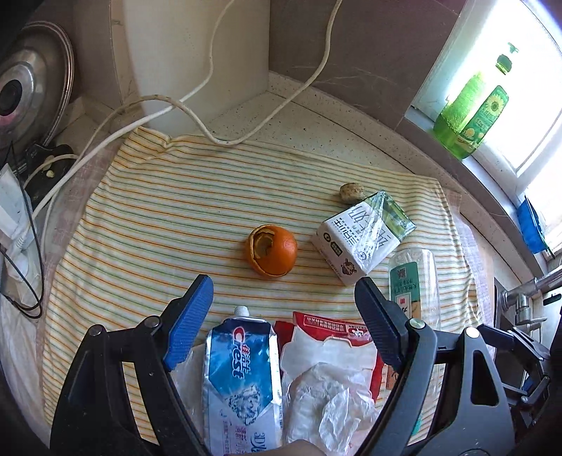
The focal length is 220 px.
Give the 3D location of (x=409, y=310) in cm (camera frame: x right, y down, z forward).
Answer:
(10.7, 7.4, 15.0)

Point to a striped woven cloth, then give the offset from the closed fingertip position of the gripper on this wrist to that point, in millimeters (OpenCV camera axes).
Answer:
(169,225), offset (-114, -33, 69)

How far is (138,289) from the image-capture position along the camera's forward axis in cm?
16.1

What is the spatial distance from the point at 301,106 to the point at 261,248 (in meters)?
0.326

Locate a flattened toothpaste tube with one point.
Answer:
[242,379]

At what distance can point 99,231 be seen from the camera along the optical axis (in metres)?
0.172

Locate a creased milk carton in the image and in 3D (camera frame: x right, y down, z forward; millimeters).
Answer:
(362, 239), at (74, 15, 191)

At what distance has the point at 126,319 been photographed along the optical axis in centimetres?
14.3

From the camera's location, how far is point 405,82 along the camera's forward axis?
0.863 ft

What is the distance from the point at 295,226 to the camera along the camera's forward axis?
0.757 feet

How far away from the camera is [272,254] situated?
0.585 feet

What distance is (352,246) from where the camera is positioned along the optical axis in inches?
7.26

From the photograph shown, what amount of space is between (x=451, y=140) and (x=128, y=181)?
507mm

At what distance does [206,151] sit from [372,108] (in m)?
0.296

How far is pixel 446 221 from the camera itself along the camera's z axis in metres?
0.278

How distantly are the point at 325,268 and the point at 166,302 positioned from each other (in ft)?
0.509

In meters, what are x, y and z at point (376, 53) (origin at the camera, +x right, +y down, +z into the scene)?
(0.155, -0.278, 0.249)

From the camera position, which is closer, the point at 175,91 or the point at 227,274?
the point at 227,274

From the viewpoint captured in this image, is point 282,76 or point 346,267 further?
point 282,76

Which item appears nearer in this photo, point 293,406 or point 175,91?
point 293,406
